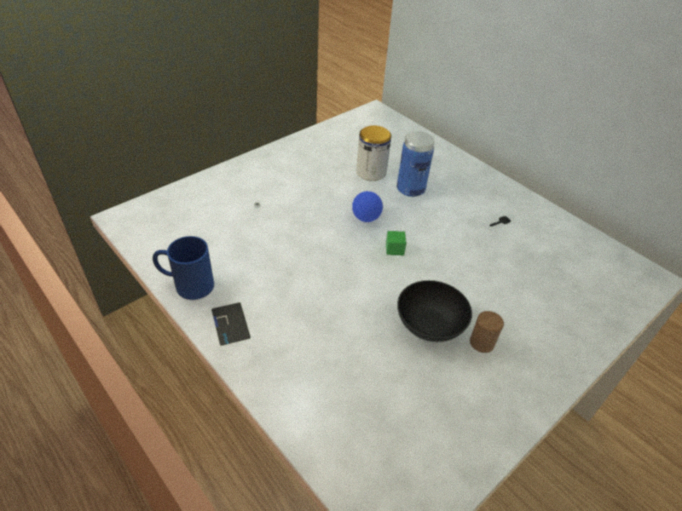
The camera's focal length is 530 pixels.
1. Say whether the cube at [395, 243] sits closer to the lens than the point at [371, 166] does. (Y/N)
Y.
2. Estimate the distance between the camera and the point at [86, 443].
Roughly 1394 millimetres.
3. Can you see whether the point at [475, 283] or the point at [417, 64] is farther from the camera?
The point at [417, 64].
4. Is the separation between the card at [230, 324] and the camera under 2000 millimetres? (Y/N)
Y.
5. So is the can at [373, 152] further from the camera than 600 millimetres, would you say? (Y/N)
Y.
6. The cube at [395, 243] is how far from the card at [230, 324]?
Roughly 357 millimetres.
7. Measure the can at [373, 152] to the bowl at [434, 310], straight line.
Roughly 408 millimetres.
